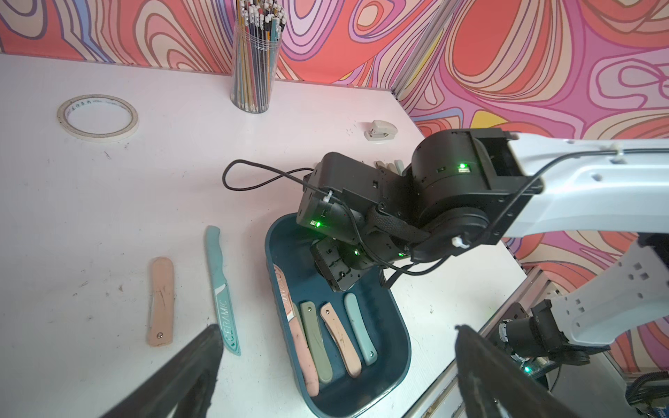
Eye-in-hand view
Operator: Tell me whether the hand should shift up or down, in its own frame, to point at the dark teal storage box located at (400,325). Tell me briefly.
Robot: Shift down.
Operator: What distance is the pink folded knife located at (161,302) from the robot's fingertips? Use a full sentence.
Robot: The pink folded knife located at (161,302) is located 28.6 centimetres from the end effector's fingertips.
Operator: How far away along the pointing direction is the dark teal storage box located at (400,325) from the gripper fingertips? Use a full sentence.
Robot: Along where the gripper points, the separation between its tips and the dark teal storage box is 15.6 centimetres.
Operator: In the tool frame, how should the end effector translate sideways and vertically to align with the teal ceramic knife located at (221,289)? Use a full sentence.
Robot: It's 15.3 centimetres left and 14.7 centimetres down in the gripper's frame.
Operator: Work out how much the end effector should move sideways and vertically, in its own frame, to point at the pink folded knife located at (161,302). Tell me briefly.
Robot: Go 20.9 centimetres left and 13.6 centimetres down.
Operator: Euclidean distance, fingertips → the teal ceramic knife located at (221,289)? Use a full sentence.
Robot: From the fingertips, the distance to the teal ceramic knife located at (221,289) comes to 27.1 centimetres.
